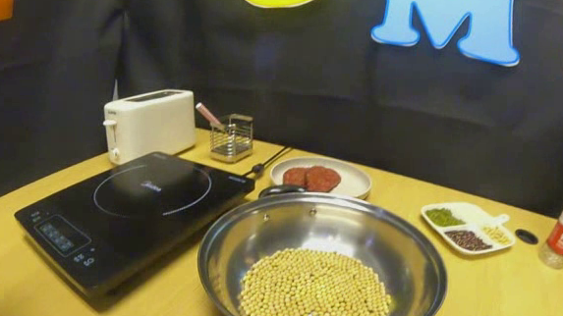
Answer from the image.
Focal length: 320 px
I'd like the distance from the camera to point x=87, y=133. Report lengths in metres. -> 1.057 m
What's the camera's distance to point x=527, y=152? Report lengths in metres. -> 0.591 m
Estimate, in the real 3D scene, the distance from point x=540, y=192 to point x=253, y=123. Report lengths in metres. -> 0.837 m
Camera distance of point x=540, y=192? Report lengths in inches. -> 23.0 in
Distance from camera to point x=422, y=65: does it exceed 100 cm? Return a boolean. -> false
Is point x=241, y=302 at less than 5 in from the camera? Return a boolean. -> false
